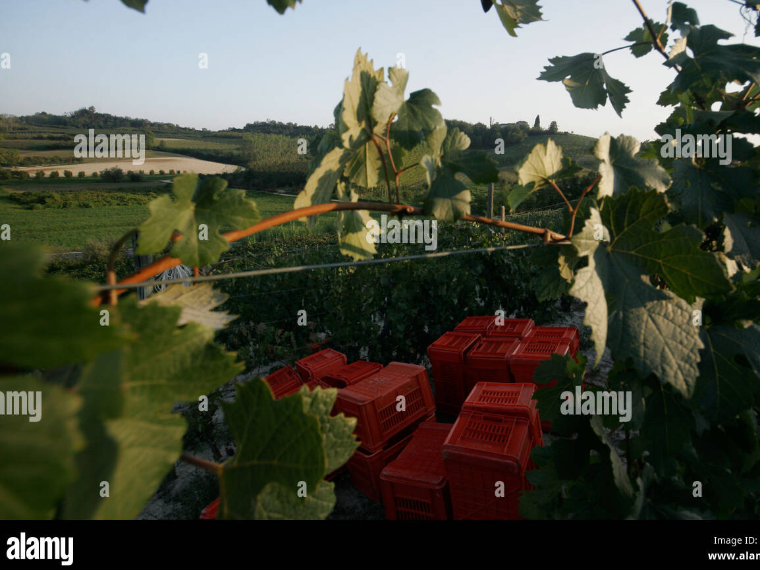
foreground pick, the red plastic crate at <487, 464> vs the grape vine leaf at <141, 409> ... grape vine leaf
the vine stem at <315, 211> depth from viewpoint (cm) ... 55
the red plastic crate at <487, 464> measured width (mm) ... 356
